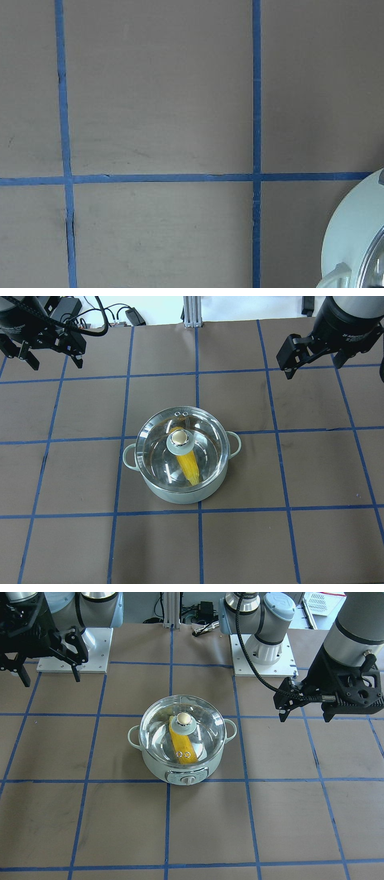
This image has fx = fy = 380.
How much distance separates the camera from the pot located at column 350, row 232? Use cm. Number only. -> 38.9
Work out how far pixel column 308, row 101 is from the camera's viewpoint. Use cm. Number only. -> 47.0
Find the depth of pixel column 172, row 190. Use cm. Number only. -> 49.1
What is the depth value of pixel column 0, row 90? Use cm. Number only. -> 49.8
